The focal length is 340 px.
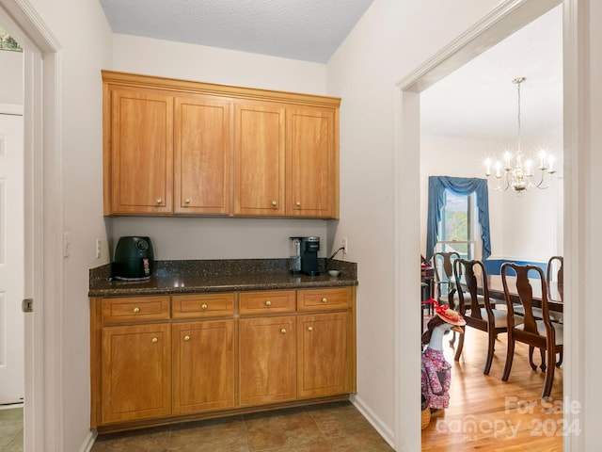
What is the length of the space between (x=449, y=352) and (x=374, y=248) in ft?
6.95

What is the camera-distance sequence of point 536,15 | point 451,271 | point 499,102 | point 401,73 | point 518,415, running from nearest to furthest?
point 536,15 → point 401,73 → point 518,415 → point 499,102 → point 451,271

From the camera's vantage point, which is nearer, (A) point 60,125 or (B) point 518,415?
(A) point 60,125

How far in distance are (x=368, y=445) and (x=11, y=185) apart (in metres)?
2.95

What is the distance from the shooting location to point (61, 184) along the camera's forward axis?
165 centimetres

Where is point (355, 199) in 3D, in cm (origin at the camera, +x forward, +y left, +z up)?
(256, -41, 20)

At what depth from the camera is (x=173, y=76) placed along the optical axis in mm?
2752

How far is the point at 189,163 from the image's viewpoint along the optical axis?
2.53m

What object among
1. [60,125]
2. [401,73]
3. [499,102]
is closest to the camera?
[60,125]

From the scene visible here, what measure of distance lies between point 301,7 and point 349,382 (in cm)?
272

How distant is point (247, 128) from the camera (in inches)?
105

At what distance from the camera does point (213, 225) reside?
9.46 feet

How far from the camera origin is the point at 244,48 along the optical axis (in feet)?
9.35

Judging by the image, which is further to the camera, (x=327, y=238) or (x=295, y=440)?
(x=327, y=238)

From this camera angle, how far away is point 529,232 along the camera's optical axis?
18.3 ft

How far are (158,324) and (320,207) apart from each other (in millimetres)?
1491

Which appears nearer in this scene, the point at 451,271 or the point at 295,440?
the point at 295,440

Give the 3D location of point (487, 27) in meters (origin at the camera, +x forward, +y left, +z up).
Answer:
(1.36, -0.76, 0.80)

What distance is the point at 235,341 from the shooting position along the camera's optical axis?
229 centimetres

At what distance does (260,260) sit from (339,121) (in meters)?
1.38

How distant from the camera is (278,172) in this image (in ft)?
8.94

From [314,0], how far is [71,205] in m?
1.98

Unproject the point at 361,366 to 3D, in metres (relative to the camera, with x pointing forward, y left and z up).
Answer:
(2.47, -0.45, -1.03)
